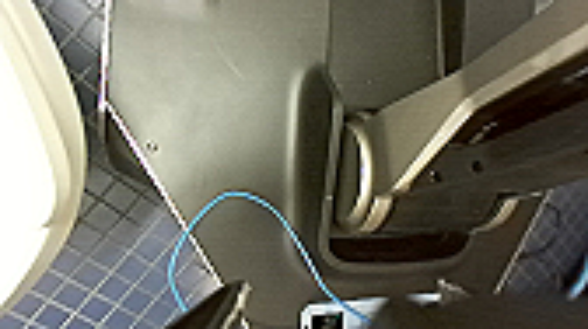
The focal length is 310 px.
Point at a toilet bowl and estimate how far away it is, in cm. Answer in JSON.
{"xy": [40, 127], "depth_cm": 16.9}
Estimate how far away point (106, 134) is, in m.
0.300
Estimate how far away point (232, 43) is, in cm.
32.8
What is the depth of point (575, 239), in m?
1.001
